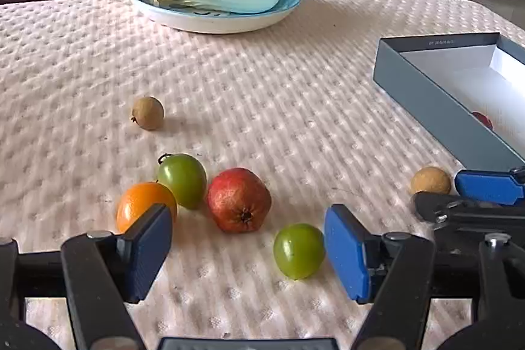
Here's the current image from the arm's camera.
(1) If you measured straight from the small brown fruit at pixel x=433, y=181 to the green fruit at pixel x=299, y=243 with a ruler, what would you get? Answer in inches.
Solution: 4 in.
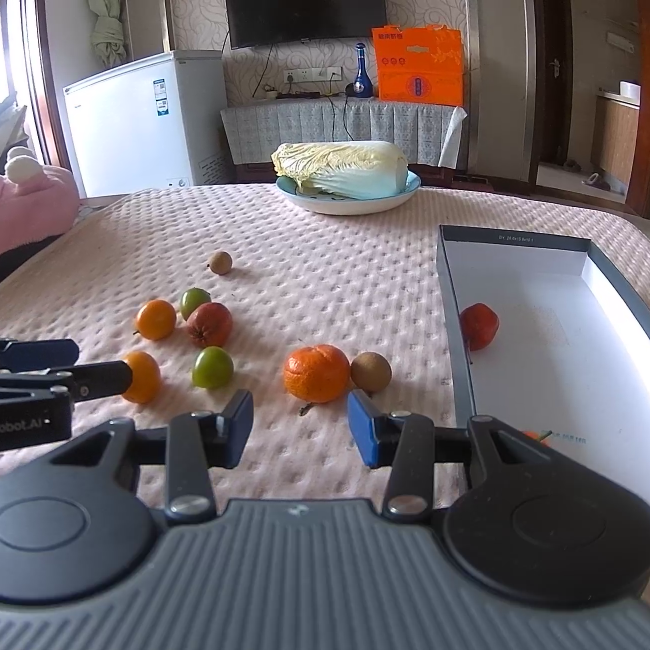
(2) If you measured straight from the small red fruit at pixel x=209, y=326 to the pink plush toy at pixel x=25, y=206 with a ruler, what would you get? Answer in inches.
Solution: 16 in.
